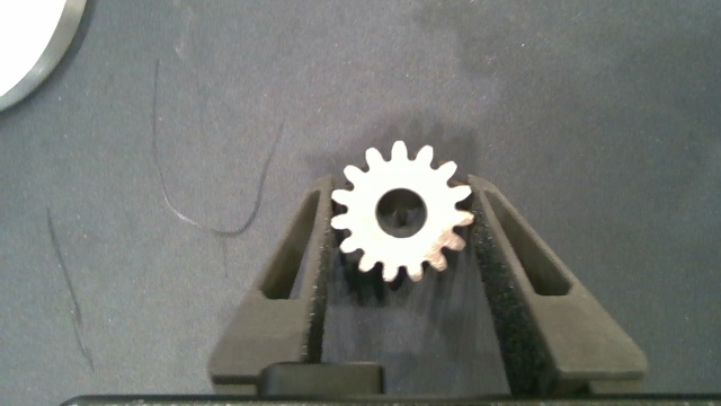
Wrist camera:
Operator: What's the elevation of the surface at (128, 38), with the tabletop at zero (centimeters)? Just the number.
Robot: 0.0
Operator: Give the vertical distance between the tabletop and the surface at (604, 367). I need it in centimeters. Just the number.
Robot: 7.1
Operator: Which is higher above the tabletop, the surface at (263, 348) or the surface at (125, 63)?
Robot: surface at (263, 348)
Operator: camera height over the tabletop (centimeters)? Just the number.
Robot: 13.1
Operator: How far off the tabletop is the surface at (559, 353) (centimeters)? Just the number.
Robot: 6.9
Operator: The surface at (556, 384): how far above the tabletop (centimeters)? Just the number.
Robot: 7.1
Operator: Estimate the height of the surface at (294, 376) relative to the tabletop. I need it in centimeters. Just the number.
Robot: 7.8
